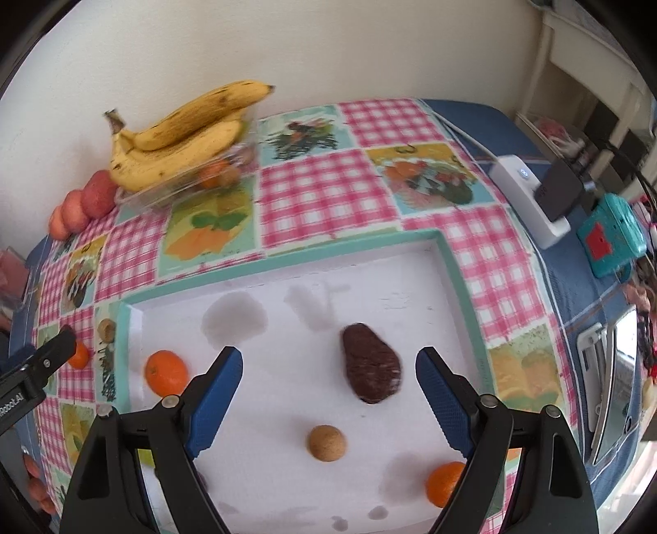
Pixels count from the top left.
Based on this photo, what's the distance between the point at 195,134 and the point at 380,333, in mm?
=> 277 mm
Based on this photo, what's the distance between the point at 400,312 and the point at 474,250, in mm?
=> 93 mm
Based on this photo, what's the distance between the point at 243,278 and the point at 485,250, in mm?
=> 213 mm
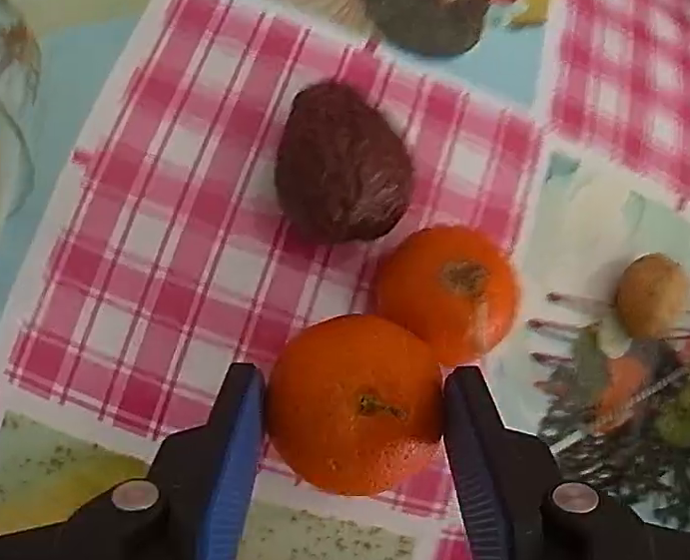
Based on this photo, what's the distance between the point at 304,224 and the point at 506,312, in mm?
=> 54 mm
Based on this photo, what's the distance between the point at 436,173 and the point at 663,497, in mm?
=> 134 mm
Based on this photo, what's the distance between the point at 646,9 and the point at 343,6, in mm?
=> 133 mm
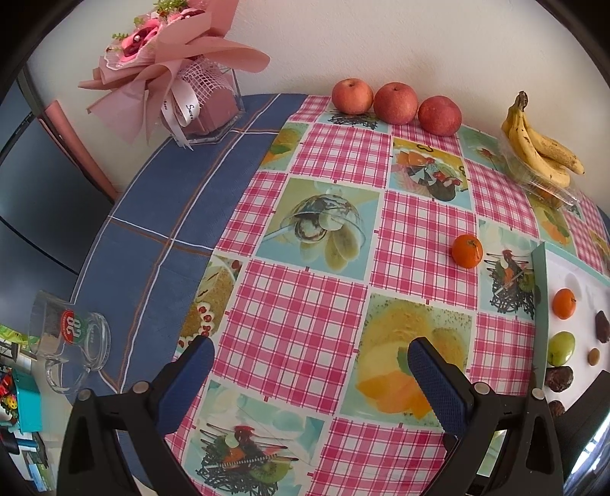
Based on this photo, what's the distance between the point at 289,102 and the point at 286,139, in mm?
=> 152 mm
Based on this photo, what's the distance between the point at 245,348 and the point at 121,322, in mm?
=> 182 mm
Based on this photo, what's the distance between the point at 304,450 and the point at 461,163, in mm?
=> 408 mm
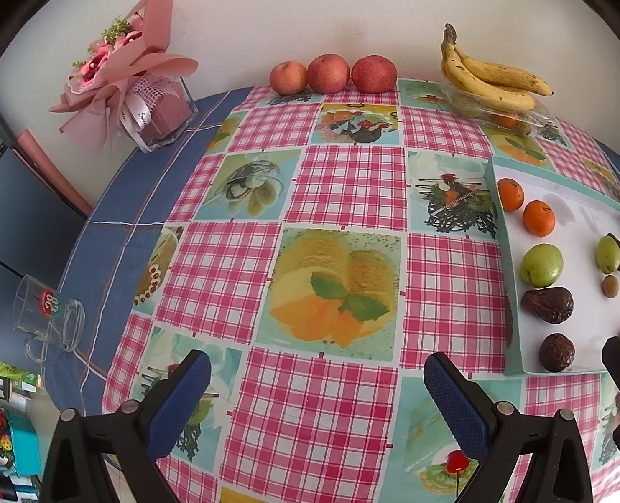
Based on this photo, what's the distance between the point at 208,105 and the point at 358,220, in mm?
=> 464 mm
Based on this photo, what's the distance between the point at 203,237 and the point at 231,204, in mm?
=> 51 mm
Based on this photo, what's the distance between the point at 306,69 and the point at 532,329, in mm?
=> 506 mm
